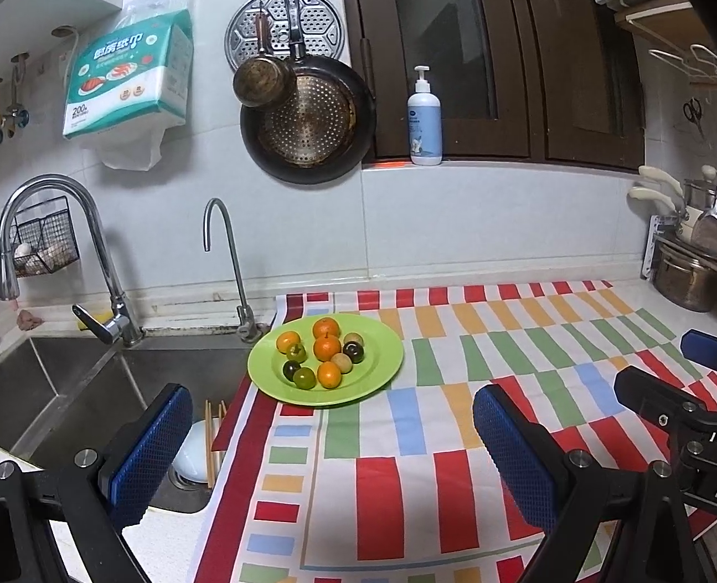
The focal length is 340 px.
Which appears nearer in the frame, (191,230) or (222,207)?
(222,207)

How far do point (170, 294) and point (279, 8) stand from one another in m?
0.615

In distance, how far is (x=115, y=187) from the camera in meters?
0.552

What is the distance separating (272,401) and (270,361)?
7.4 centimetres

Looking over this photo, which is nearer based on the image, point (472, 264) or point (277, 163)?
point (277, 163)

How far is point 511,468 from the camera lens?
82 mm

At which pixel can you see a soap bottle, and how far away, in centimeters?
[426, 118], 54.0 centimeters

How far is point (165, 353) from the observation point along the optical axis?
0.555m

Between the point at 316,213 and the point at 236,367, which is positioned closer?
the point at 236,367

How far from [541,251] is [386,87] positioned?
0.459 metres

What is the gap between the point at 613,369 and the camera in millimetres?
393

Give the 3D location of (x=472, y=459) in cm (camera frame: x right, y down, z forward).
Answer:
(12.0, 17.2, 30.8)

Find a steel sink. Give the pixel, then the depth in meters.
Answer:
[60, 384], 0.448 meters

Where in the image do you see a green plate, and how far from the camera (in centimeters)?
[381,362], 45.9 centimeters

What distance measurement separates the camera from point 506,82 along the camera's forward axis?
56.4 centimetres

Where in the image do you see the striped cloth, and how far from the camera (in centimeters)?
(392, 495), 27.9 centimeters

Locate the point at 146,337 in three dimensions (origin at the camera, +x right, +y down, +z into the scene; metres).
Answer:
(-0.436, 0.097, 0.604)

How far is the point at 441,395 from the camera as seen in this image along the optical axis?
0.404 metres

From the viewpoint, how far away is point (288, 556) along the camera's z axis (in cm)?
22.0

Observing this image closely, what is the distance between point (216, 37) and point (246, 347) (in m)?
0.575

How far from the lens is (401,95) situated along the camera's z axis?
0.576 m
